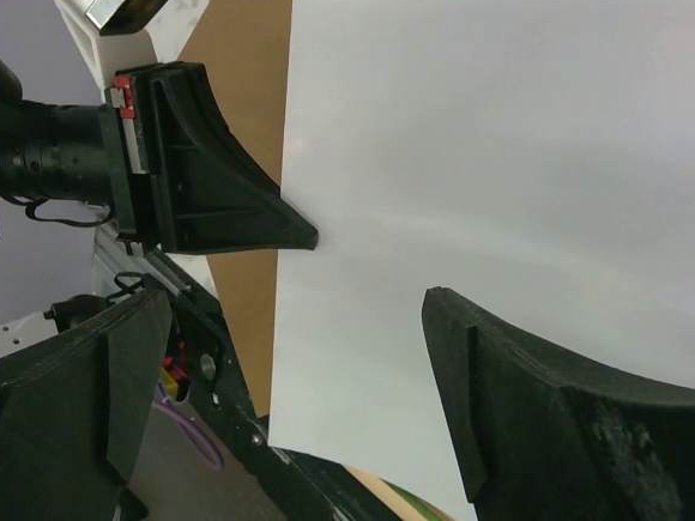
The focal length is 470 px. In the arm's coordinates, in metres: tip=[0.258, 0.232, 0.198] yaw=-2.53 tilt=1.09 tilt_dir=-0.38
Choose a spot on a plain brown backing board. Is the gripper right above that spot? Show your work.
Plain brown backing board: at (259, 54)
Where the gripper would land: (503, 265)
Offset right in the image ≈ -0.243 m
Offset up in the image ≈ 0.180 m
Image right, in the arm's axes = (cos(yaw), sin(yaw)) = (cos(-2.53), sin(-2.53)) = (-0.819, -0.574)
Image up, in the arm's axes = (-sin(yaw), cos(yaw)) = (0.574, -0.819)
Move = offset right × image right + offset up × image up = -0.243 × (-0.819, -0.574) + 0.180 × (0.574, -0.819) = (0.302, -0.008) m
Goal = tip + move = (0.258, 0.232) + (0.302, -0.008) = (0.560, 0.224) m
Length of the move = √(0.302² + (-0.008)²) = 0.302 m
Lined up (within 0.02 m)? 0.302 ≥ 0.02, so no
